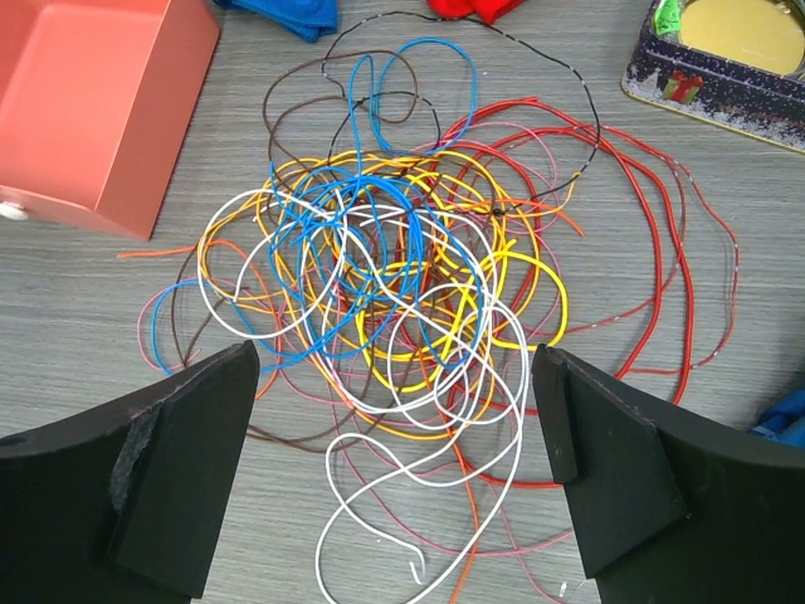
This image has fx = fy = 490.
Report the depth value at the soft blue cloth located at [311, 19]. Report lengths in mm. 364 mm.
I need to line up with the soft blue cloth located at [311, 19]. How far sideways (mm)? Left 68 mm.
